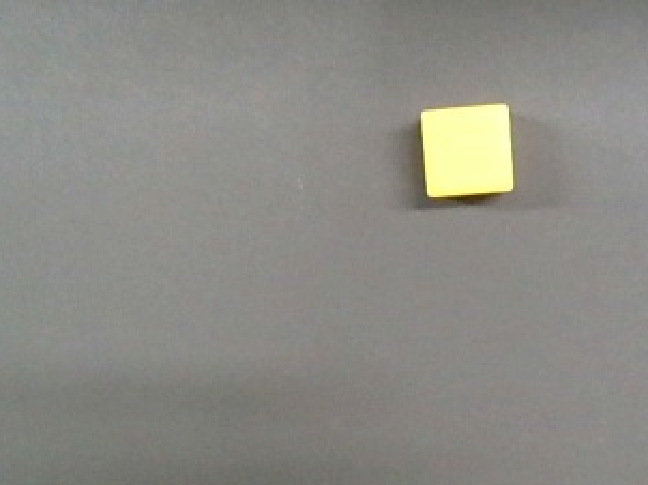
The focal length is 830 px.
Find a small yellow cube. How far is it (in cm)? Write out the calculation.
Location: (468, 149)
Opposite edges: (424, 154), (512, 148)
Span in the image = sqrt((512 - 424)**2 + (154 - 148)**2) = 88 px
True span ~ 5.1 cm
Distance = focal length * true span / span in the image = 830 * 5.1 / 88 = 48.1 cm
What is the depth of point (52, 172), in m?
0.54
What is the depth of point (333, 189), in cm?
53.4
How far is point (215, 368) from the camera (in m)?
0.56
